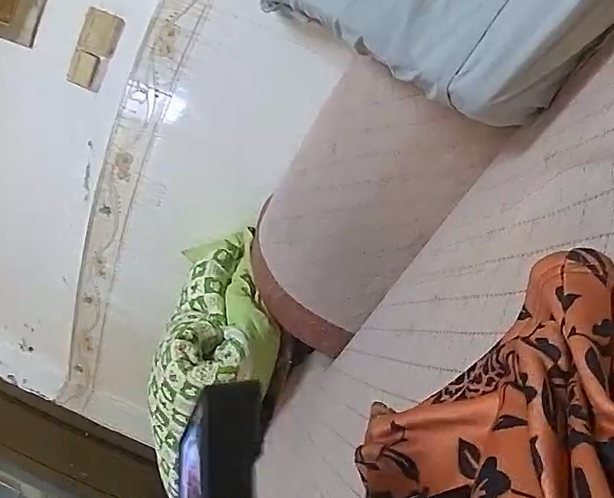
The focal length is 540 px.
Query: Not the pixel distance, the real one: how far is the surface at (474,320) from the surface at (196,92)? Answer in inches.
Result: 32 inches
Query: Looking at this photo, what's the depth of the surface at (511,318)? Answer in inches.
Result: 15 inches
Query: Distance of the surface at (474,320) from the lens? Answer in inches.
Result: 17 inches
